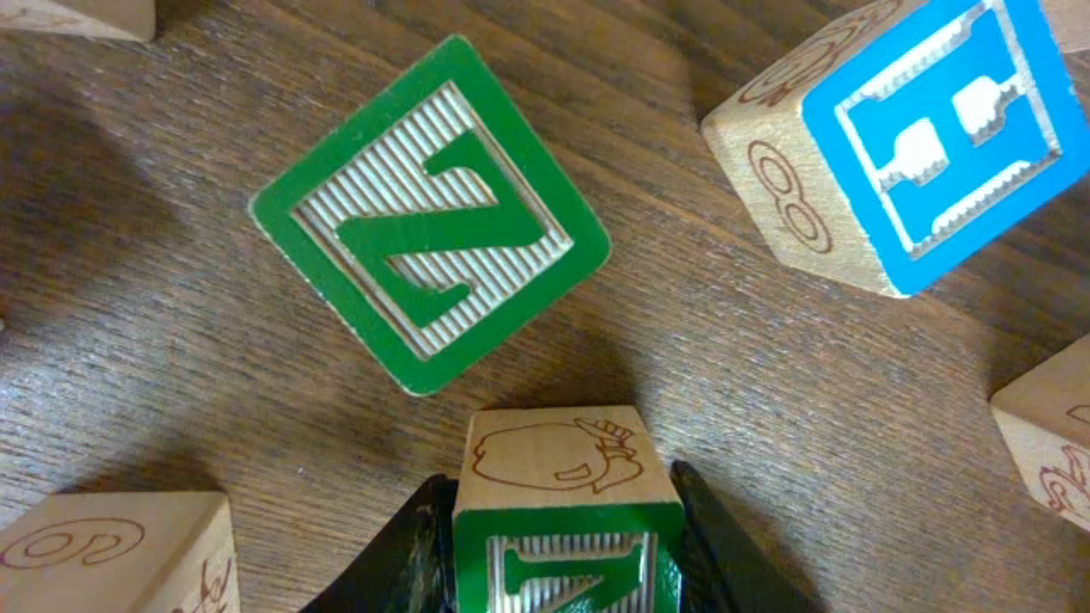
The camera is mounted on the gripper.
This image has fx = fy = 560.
(1) Compared with 0.01 m, is the green-faced cube at pixel (430,220) narrower? Answer in JSON.
Solution: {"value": false}
(2) If the block at pixel (903,138) stays put, which way does the green-faced cube at pixel (430,220) go to reach it, right or left? Answer in JSON.
Solution: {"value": "right"}
